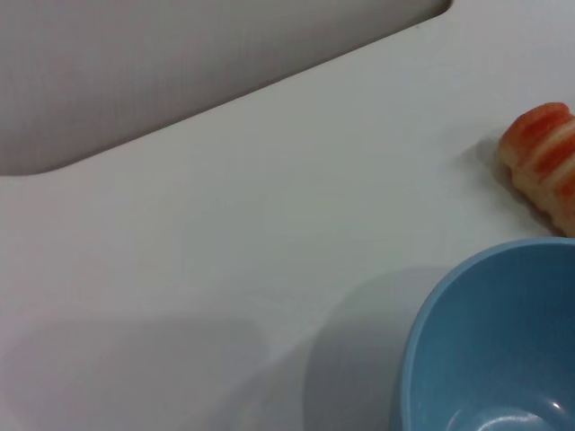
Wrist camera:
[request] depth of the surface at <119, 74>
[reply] Close to 291 mm.
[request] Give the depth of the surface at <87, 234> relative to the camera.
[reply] Maybe 256 mm.
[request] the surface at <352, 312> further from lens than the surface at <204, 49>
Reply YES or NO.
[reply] NO
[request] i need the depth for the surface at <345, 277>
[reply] 265 mm or so.
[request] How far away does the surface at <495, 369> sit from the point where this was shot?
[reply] Its depth is about 222 mm.
